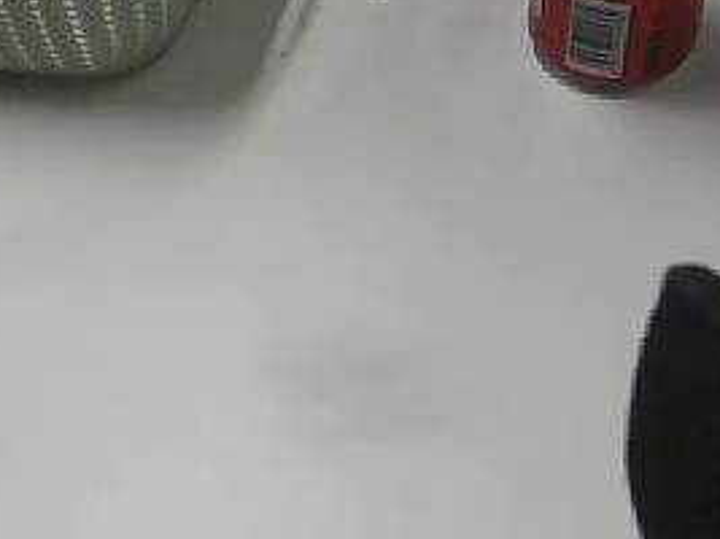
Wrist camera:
[request] Please tell me the depth of the spot at (117, 370) as seen from the camera. (in cm) Digits only.
[reply] 37.8
[request] What depth would a depth sensor at the camera report for the spot at (427, 343)? (in cm) Digits only.
[reply] 37.7
[request] Quick check: how far is the spot at (117, 370) from the spot at (343, 44)? (in cm) Digits only.
[reply] 14.1
[request] How far is the spot at (427, 17) from where the picture was taken? (in cm) Digits only.
[reply] 45.4
[request] Is the spot at (211, 12) in front of the spot at (643, 489), as seen from the camera? (Y/N)
[reply] N.
[request] Find the distance between the spot at (343, 44) and the camera. (in cm) Digits only.
[reply] 44.8
[request] Say how far the spot at (400, 47) is from the spot at (427, 343). (in cm) Digits only.
[reply] 11.8
